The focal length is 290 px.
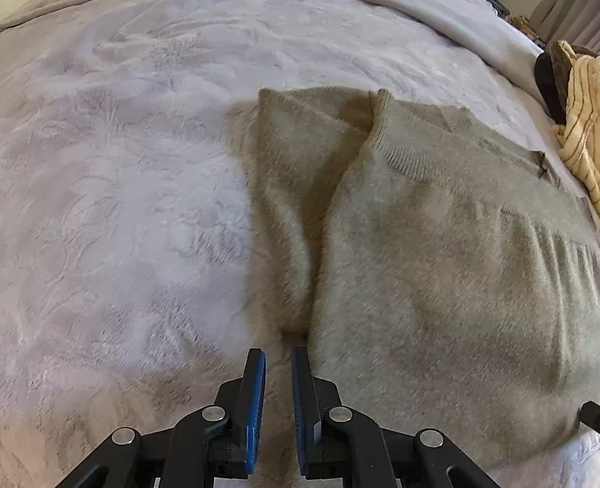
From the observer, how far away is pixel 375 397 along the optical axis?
0.13 meters

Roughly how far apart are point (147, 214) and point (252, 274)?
0.231 ft

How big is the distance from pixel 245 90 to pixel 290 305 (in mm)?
163

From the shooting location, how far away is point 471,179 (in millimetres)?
210

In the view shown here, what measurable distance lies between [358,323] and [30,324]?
185 millimetres

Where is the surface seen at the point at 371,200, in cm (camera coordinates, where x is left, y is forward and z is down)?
(-4.4, 17.7, -2.8)

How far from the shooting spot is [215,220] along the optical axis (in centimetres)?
16.1

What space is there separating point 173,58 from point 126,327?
218mm

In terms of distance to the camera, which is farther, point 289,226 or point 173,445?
point 289,226

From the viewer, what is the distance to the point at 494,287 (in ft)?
0.57

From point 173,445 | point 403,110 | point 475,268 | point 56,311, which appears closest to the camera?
point 173,445

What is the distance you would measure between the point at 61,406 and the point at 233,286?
4.65 inches

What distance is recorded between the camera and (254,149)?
0.608 feet

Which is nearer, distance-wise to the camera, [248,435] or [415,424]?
[248,435]

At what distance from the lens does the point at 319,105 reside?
203 mm

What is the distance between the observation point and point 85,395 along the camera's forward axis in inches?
4.09

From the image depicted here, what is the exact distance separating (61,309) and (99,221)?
0.06 meters

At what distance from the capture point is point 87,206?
0.14 m

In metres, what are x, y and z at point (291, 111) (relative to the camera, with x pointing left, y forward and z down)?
(0.004, 0.191, -0.093)

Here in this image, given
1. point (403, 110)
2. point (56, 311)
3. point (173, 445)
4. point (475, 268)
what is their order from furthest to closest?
point (403, 110) > point (475, 268) > point (56, 311) > point (173, 445)

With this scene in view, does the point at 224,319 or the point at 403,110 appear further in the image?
the point at 403,110

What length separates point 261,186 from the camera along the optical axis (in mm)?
174

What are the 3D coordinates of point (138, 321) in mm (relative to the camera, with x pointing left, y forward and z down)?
(82, 129, 38)
